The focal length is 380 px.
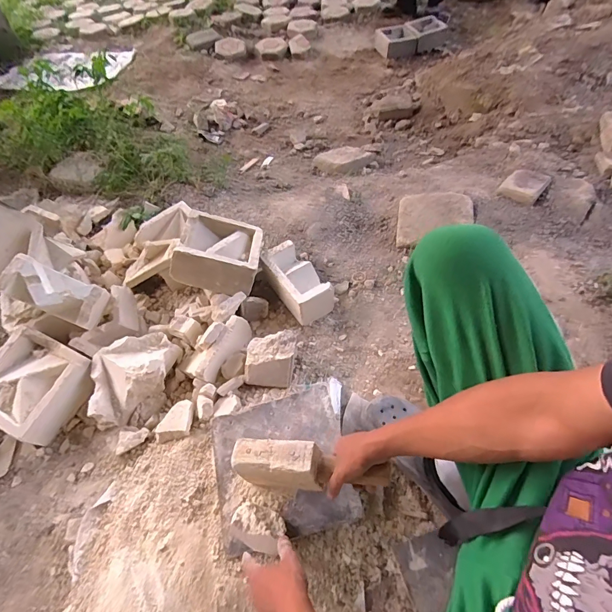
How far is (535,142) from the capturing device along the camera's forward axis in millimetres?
1286

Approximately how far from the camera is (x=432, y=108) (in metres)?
1.763

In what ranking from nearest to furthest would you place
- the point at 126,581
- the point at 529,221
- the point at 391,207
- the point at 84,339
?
the point at 126,581 → the point at 84,339 → the point at 529,221 → the point at 391,207

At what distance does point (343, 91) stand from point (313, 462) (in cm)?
204.4

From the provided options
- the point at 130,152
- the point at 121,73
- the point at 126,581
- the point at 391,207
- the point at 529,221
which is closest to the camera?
the point at 126,581

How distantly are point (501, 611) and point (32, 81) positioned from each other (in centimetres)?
204.2

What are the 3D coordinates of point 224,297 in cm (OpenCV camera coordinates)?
(-20.4, -2.1, 95.3)

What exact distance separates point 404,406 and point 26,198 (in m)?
1.483

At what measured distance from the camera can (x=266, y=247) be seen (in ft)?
3.766

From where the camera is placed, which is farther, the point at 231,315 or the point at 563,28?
the point at 563,28

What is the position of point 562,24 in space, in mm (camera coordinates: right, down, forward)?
(1082, -1185, 1604)

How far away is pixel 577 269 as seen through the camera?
0.925 m

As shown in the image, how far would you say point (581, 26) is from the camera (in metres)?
1.580

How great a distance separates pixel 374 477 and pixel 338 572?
0.196 meters

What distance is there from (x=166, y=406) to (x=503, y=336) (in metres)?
0.725

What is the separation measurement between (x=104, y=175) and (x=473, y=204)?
46.14 inches

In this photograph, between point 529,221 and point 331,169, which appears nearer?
point 529,221

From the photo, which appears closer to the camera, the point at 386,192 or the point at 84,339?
the point at 84,339

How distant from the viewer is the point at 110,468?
780 mm

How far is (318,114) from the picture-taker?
1.958 m

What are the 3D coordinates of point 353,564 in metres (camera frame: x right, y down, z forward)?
(0.079, 0.434, 0.639)

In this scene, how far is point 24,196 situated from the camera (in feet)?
4.536

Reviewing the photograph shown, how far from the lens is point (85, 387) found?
0.839 metres
